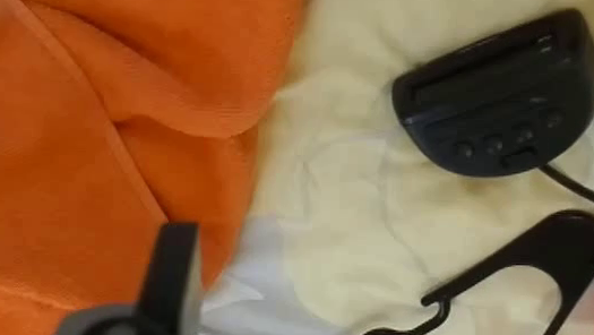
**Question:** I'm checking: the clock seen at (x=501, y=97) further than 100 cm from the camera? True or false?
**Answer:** False.

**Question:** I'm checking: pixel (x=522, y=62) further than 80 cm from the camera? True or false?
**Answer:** False.

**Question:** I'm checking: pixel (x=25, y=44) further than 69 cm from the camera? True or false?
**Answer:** False.

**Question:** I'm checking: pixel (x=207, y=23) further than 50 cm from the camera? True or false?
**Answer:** False.

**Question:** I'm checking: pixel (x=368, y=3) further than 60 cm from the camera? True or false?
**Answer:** False.

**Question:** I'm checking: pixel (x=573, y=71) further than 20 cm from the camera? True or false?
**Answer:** True.

